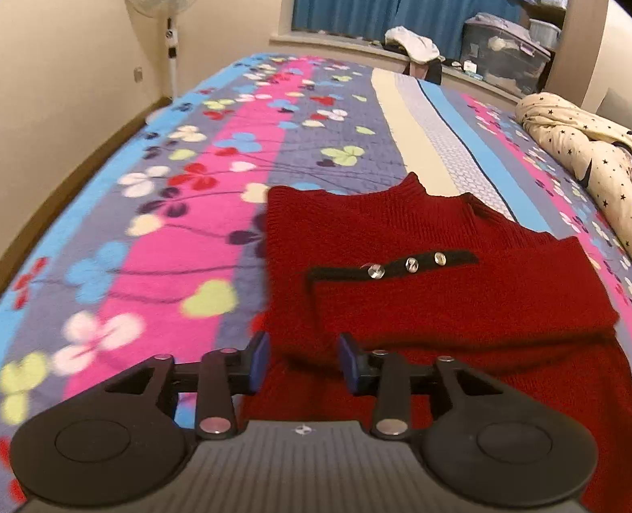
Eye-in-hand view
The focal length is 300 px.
(1) Could you estimate how far the point at (x=70, y=217) is from the camera, in inches?
Solution: The depth of the point at (x=70, y=217) is 11.0 inches.
(2) From where this photo was taken, how far away is the point at (x=146, y=77), in inches?
Solution: The depth of the point at (x=146, y=77) is 54.8 inches.
(3) Is the point at (x=157, y=172) in front of the point at (x=291, y=87), as seen from the camera? (Y/N)
Solution: Y.
(4) Tell which is farther away: the point at (x=513, y=88) or the point at (x=462, y=297).
Solution: Between the point at (x=513, y=88) and the point at (x=462, y=297), the more distant from the lens is the point at (x=513, y=88).
(5) Tell me the distance between the camera and the point at (x=184, y=109). Report lengths in inches.
Solution: The depth of the point at (x=184, y=109) is 20.8 inches.
(6) What's the distance between the point at (x=462, y=297) and the point at (x=157, y=172), in inches?
Solution: Between the point at (x=462, y=297) and the point at (x=157, y=172), the distance is 15.4 inches.
(7) Can you measure the point at (x=184, y=109) to the point at (x=513, y=88), in inches?
Solution: The distance of the point at (x=184, y=109) from the point at (x=513, y=88) is about 84.1 inches.
(8) Estimate the real-world distance between the point at (x=146, y=77) and the point at (x=291, y=87). Report lengths in inches.
Solution: The distance of the point at (x=146, y=77) from the point at (x=291, y=87) is about 53.2 inches.
